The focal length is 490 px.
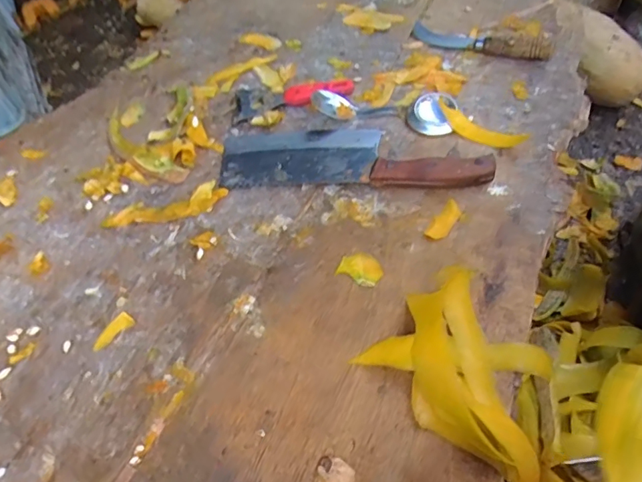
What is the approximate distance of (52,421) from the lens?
394mm

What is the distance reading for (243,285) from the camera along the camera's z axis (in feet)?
1.485

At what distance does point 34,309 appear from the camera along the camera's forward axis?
454 millimetres

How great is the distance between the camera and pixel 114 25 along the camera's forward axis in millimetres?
1084

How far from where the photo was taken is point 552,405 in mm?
486

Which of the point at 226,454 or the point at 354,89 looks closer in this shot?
the point at 226,454

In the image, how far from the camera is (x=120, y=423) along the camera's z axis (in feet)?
1.275

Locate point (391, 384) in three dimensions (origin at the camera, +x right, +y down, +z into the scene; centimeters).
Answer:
(5.6, 11.3, 38.5)

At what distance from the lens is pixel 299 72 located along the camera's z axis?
60.5 cm

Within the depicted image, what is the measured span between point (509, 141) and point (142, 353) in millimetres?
409

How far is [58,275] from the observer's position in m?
0.472

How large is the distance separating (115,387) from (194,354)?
6.5cm

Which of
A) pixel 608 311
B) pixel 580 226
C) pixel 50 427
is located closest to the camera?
pixel 50 427

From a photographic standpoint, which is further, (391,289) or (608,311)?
(608,311)

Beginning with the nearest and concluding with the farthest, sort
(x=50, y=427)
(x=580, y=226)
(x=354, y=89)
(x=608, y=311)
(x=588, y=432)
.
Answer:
(x=50, y=427)
(x=588, y=432)
(x=354, y=89)
(x=608, y=311)
(x=580, y=226)

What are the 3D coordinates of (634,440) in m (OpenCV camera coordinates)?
(0.137, 0.088, 0.207)

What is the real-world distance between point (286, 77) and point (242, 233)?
0.734 feet

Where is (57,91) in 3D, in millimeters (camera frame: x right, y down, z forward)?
(-505, -287, 978)

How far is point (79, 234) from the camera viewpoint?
498 mm

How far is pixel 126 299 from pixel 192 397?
0.115m

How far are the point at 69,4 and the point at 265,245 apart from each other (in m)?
0.954

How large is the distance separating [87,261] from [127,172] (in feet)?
0.355

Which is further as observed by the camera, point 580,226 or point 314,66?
point 580,226
